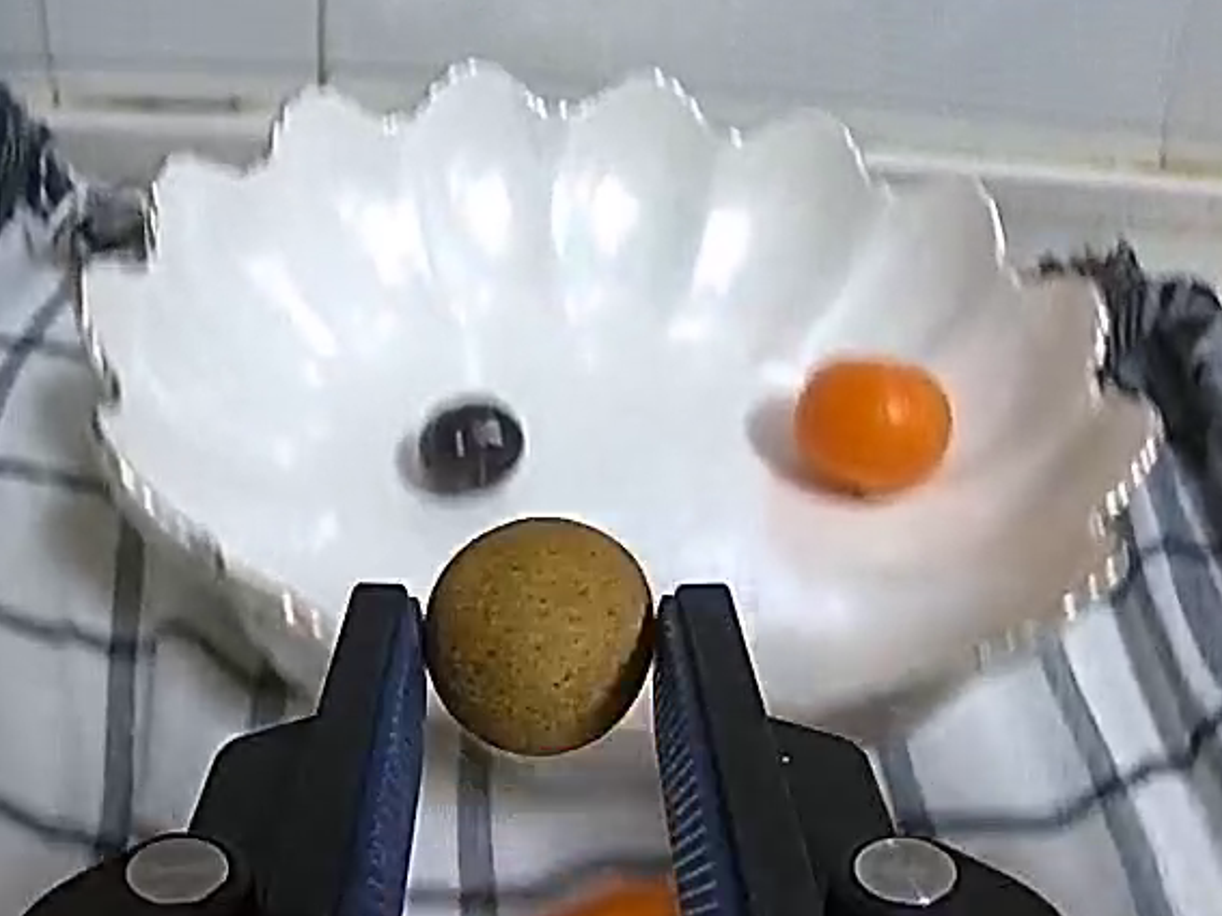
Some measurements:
If the small orange fruit located at (871, 427) were pushed directly away from the dark grape located at (473, 438), would it move to the right or left in the image?
=> right
Would pulling the small orange fruit located at (871, 427) toward the dark grape located at (473, 438) mean dragging it to the right in the image?
=> no
